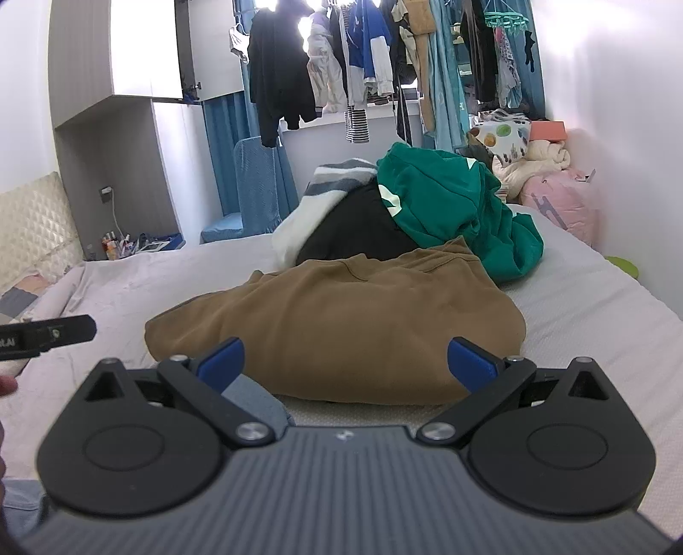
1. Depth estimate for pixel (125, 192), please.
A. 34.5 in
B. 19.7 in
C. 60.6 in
C
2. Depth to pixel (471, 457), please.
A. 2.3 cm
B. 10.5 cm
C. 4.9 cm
C
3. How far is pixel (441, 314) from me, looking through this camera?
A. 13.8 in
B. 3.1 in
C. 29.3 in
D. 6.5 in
A
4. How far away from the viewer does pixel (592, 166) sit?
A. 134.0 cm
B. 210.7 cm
A
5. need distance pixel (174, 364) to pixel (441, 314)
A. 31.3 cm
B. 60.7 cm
A
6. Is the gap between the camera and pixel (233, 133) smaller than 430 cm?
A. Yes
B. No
A
